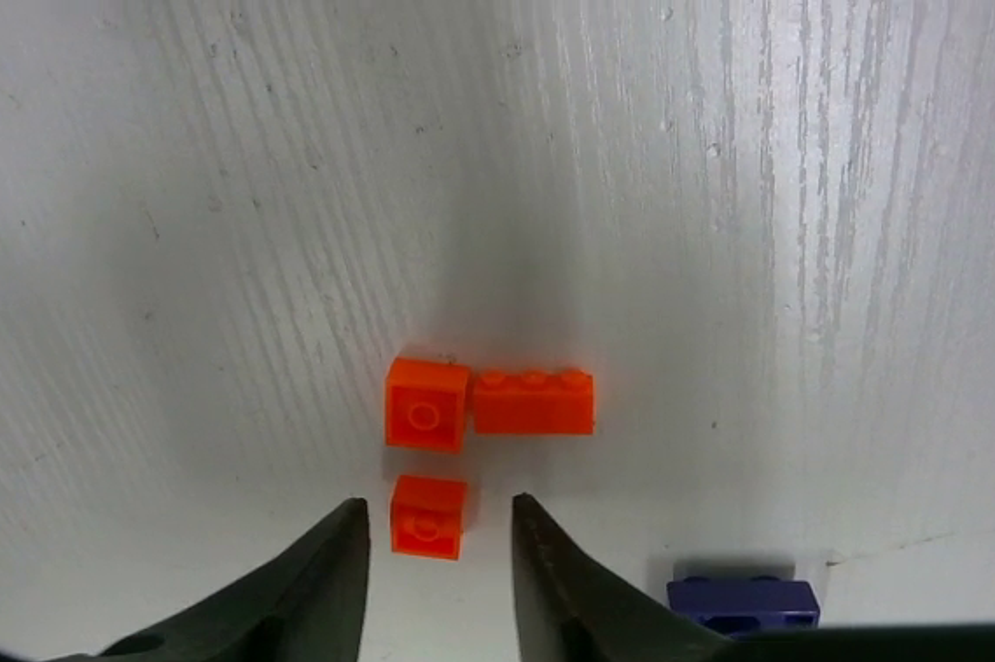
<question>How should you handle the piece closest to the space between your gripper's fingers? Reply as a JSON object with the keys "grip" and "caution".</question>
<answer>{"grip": "close the fingers gently on two opposite sides", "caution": "avoid bumping the neighbouring pieces"}</answer>
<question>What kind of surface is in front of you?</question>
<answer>It's a pale, whitish surface with a wood-grain texture and a few small marks.</answer>
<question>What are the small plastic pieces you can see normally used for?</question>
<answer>Building toy models</answer>
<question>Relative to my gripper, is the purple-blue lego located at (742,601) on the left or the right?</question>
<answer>Right.</answer>
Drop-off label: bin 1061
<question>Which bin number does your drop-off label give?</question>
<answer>Bin 1061</answer>
